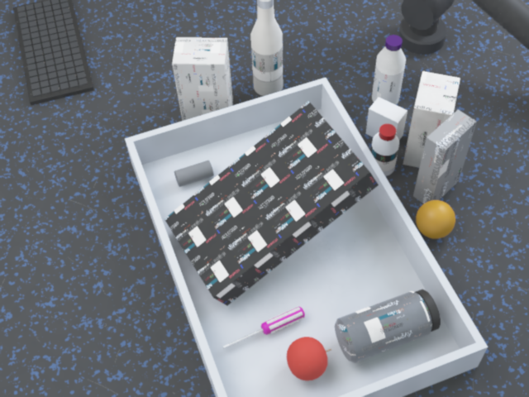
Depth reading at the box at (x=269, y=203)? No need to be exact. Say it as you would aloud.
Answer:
One hundred twenty-four centimetres.
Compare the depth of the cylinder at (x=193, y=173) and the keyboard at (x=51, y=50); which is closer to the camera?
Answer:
The cylinder.
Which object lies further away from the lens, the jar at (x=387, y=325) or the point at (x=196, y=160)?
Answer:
The point at (x=196, y=160).
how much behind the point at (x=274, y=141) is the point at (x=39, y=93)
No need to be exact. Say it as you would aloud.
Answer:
Twenty-six centimetres.
